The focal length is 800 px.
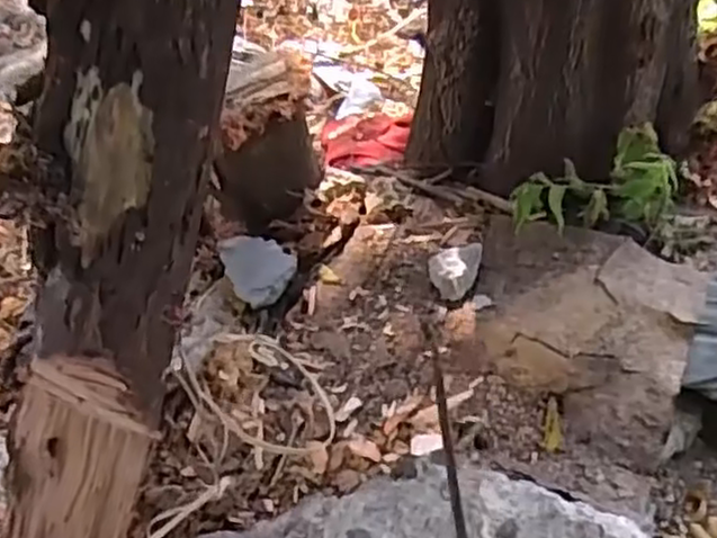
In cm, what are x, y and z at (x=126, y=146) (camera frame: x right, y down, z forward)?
(-11.7, -6.2, 40.2)

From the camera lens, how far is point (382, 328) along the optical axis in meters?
0.693

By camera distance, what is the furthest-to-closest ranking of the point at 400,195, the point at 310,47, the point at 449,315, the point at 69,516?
the point at 310,47 > the point at 400,195 > the point at 449,315 > the point at 69,516

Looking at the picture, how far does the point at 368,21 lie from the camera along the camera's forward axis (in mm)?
2025

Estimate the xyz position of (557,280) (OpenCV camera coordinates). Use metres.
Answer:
(0.166, 0.010, 0.671)

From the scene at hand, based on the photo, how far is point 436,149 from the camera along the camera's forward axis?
784 millimetres

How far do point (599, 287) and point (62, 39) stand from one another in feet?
1.491

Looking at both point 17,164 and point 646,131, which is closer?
point 17,164

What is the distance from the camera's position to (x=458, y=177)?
0.797 m

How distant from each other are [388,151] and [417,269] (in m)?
0.370

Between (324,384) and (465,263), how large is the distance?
157 millimetres

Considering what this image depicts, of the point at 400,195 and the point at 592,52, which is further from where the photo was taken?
the point at 400,195

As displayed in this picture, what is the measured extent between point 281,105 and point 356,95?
79.0 cm

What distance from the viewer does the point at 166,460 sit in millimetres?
641

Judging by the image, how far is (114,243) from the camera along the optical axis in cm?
42.1

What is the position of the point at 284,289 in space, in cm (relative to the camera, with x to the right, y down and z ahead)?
(-6.9, 1.9, 74.7)

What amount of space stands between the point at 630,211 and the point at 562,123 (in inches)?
3.84

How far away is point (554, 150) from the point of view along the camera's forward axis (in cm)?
70.6

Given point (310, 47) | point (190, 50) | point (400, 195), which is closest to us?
point (190, 50)

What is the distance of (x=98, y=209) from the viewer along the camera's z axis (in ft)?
1.357

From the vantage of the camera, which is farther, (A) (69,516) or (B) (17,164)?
(A) (69,516)

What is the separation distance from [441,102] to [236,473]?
1.249ft

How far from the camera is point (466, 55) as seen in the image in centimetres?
71.1
